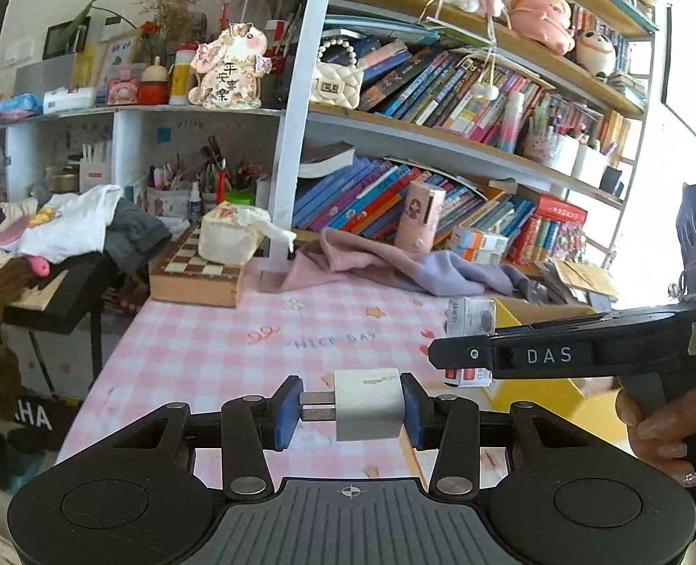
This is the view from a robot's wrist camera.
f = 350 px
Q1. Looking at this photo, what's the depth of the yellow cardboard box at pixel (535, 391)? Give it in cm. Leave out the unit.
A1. 35.8

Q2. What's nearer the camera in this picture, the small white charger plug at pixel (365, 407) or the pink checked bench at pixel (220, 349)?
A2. small white charger plug

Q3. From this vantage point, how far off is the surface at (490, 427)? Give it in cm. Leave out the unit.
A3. 8.7

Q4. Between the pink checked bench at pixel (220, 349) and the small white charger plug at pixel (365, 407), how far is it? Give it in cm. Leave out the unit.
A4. 37.3

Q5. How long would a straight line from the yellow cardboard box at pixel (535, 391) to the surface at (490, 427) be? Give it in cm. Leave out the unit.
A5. 33.7

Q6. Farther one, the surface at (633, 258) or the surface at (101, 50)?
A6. surface at (633, 258)

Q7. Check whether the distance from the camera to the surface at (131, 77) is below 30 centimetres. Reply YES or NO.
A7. NO

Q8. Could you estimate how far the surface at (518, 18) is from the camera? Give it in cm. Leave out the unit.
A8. 56.1

